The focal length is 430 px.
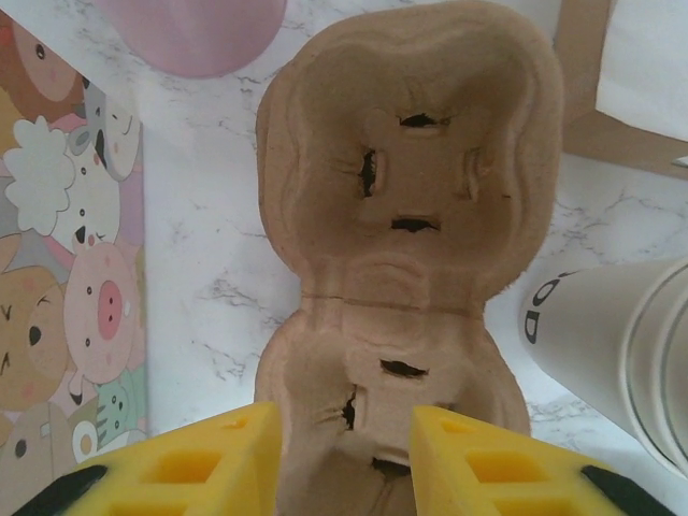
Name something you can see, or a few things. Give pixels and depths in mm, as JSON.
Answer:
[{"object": "box", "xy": [613, 97], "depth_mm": 203}, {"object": "bag", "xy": [65, 269], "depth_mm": 175}, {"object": "tabletop", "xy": [204, 247], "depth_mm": 249}, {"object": "pot", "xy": [194, 27], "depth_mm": 204}, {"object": "cup carrier", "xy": [398, 269], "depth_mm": 154}]

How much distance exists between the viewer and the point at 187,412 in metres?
0.247

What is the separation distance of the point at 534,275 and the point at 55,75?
262 mm

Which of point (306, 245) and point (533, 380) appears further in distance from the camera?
point (533, 380)

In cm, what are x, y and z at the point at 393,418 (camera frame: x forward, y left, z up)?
(19.2, -2.3, -7.1)

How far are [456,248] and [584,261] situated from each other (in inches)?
5.36

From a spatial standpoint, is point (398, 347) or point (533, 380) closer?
point (398, 347)

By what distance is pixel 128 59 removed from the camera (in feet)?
0.817

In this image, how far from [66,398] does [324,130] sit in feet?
0.505

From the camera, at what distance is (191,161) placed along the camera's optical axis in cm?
25.0

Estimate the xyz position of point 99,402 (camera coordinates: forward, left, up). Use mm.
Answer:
(196, 114, -66)

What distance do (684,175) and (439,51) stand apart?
0.645ft

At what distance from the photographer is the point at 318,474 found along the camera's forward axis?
0.189m

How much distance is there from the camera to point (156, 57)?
234 millimetres

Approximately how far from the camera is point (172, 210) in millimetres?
249

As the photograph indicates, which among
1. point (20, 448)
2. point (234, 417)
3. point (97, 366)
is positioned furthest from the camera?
point (97, 366)

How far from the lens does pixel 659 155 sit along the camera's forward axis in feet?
0.739

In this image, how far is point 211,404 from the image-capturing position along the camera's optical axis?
0.814ft
